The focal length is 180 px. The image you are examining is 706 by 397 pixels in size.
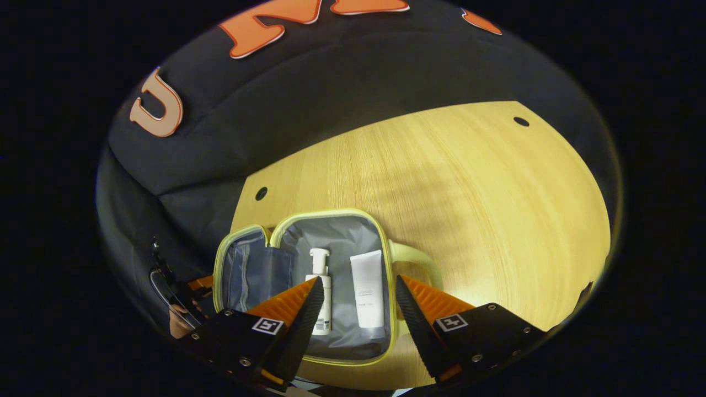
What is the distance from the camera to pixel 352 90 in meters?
0.31

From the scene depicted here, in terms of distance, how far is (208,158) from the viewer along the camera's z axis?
0.39 meters

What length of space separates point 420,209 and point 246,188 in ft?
1.87

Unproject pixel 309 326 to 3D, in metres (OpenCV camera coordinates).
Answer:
(-0.030, 0.091, 0.086)

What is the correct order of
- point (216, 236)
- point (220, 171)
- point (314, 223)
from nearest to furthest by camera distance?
1. point (314, 223)
2. point (220, 171)
3. point (216, 236)

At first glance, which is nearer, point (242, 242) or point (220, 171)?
point (242, 242)

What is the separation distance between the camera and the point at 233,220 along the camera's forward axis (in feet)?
1.63

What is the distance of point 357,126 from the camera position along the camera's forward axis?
43.2 centimetres

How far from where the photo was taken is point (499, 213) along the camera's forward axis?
23.3 cm

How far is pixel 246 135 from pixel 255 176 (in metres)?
0.23

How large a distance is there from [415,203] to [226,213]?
2.109 ft

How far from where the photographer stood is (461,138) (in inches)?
13.20

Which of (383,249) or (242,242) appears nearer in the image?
(383,249)

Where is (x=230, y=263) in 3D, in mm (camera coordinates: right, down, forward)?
(-302, 166, 328)

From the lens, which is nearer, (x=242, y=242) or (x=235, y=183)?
(x=242, y=242)

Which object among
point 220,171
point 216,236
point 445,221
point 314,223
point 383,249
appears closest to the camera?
point 383,249

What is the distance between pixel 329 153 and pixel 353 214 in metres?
0.27

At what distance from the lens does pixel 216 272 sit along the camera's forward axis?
296mm

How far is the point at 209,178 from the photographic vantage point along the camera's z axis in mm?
471

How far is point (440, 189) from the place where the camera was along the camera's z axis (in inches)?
11.80

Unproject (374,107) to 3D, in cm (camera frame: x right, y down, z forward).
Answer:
(4.8, -26.6, 37.0)

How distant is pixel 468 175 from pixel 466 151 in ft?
0.24

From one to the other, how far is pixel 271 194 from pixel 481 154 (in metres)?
0.56
